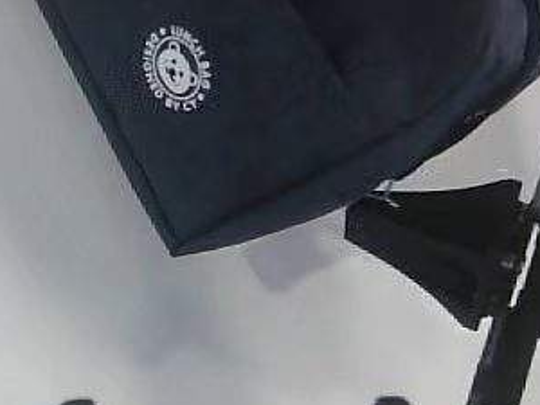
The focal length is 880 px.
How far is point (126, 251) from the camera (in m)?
0.420
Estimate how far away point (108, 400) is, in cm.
39.8
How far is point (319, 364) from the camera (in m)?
0.446
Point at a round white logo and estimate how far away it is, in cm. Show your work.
Location: (177, 69)
Edge pixels: (163, 27), (191, 110)
Apparent size = sqrt((191 - 163)**2 + (110 - 27)**2) = 88 px
Physical size ~ 3.7 cm
Depth = focal length * physical size / apparent size = 880 * 3.7 / 88 = 37.0 cm
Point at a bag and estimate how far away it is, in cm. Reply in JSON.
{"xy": [288, 9], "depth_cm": 33.7}
